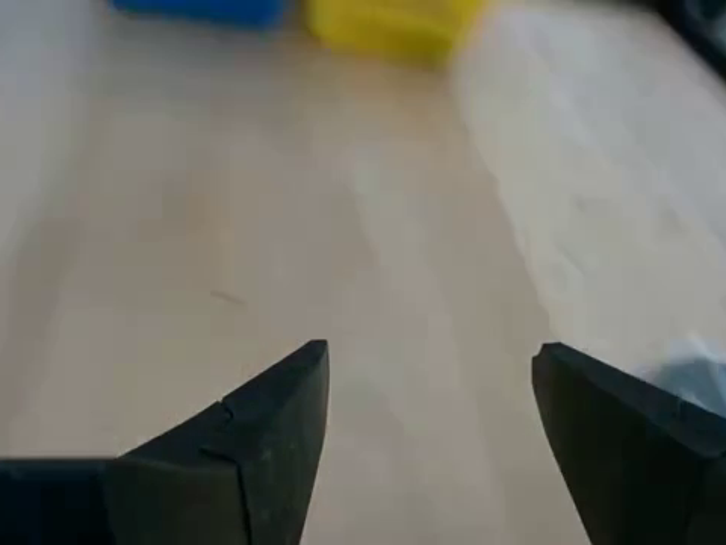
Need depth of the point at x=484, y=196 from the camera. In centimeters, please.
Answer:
Its depth is about 25.4 cm.
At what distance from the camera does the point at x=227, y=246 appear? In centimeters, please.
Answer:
Looks like 19.5 cm.
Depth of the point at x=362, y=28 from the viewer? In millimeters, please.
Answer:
It's 282 mm away.
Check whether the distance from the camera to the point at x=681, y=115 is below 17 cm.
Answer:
no
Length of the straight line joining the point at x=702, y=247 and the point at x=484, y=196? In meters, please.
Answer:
They're about 0.134 m apart.
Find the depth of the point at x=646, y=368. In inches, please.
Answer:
It's roughly 8.0 in from the lens.
